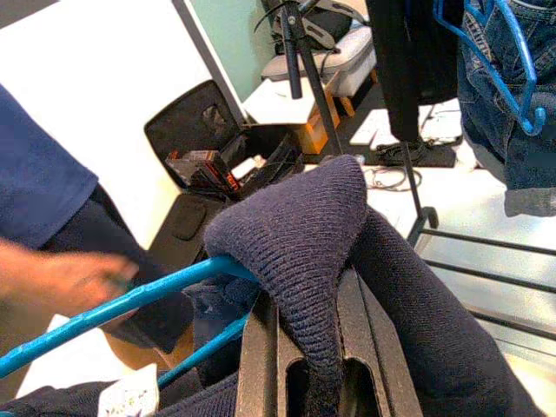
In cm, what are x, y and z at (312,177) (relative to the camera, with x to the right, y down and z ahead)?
(1.1, -0.8, 11.1)

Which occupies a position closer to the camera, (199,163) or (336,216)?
(336,216)

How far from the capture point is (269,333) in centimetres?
7.0

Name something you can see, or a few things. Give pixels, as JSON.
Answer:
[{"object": "blue wire", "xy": [130, 301]}]

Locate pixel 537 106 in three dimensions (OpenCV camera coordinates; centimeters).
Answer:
(22.7, -8.6, 30.9)

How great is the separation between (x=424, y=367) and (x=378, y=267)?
0.118ft

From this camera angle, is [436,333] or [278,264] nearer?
[278,264]

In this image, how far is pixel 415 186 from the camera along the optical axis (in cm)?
110.1

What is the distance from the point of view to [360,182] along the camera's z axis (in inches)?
4.45

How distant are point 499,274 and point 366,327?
1060 millimetres

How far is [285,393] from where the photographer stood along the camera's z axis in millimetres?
62

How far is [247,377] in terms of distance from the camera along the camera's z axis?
0.213 ft

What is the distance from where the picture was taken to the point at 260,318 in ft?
0.243

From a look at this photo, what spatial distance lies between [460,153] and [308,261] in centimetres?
142.3

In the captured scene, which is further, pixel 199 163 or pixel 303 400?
pixel 199 163

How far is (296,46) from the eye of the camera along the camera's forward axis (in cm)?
56.4

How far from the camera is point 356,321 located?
0.073m

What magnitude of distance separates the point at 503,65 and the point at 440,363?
1.108ft
